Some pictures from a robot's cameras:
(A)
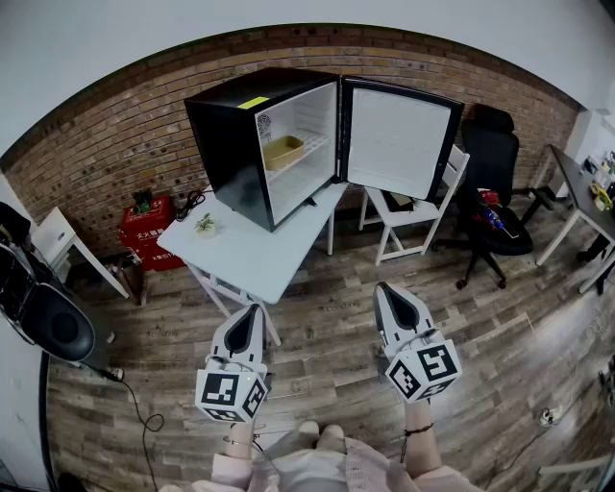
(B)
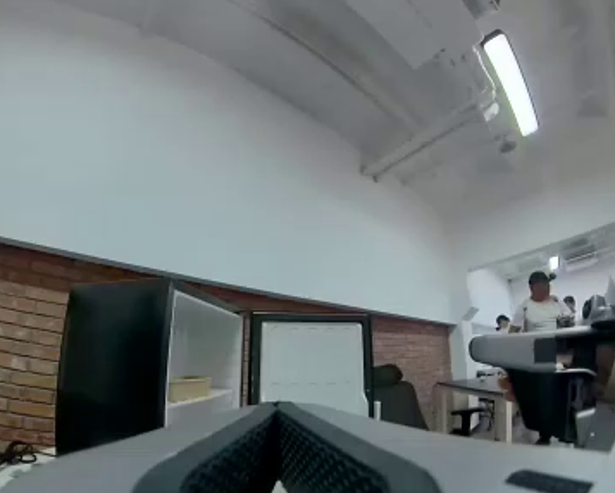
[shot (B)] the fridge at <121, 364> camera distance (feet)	1.3
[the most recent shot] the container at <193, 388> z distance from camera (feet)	1.7
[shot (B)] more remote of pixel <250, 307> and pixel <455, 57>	pixel <455, 57>
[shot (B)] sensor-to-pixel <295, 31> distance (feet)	5.2
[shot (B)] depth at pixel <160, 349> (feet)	1.3
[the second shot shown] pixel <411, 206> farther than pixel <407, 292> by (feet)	1.9
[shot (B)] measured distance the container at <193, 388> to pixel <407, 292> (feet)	7.5
